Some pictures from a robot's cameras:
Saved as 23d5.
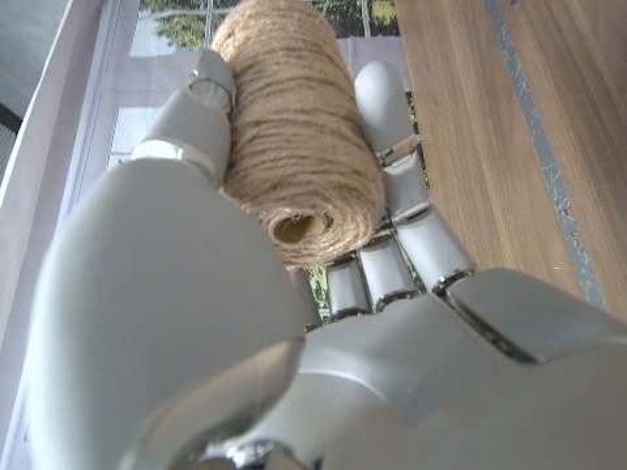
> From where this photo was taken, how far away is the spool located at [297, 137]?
around 93 millimetres
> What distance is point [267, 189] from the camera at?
around 92 millimetres
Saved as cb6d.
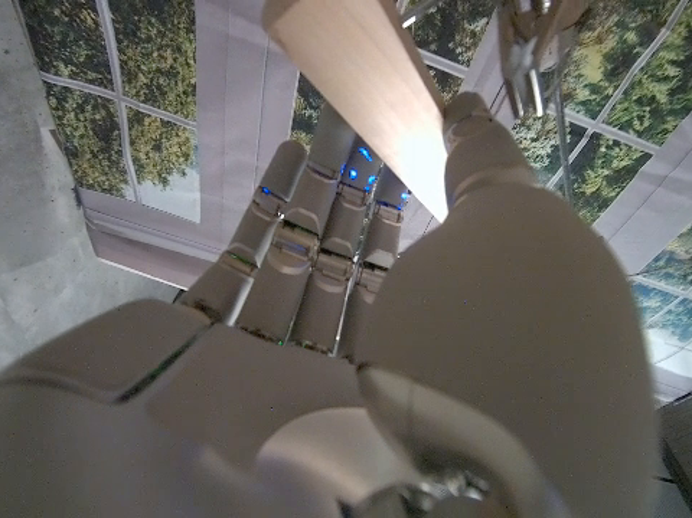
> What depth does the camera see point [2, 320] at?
around 654 millimetres
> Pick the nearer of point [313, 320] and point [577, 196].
point [313, 320]
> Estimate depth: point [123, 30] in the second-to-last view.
around 749 millimetres
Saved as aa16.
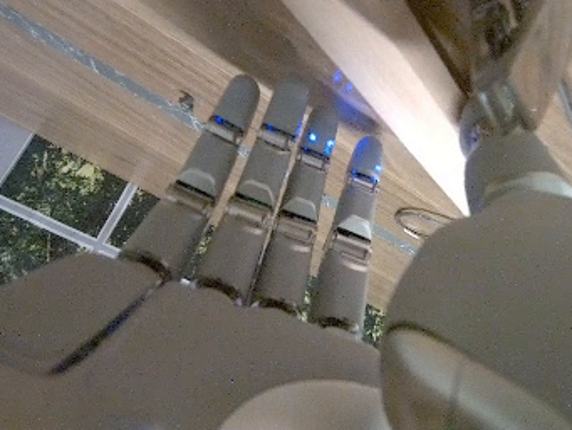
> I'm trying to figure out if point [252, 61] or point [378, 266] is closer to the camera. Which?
point [252, 61]
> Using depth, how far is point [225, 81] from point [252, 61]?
around 29 millimetres
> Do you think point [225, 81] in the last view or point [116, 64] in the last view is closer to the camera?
point [225, 81] in the last view
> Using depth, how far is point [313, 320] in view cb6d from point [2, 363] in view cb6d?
around 934 millimetres
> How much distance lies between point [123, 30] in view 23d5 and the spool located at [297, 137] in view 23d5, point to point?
around 946 millimetres
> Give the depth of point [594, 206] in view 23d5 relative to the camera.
around 280 millimetres
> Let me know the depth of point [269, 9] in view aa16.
around 146 millimetres
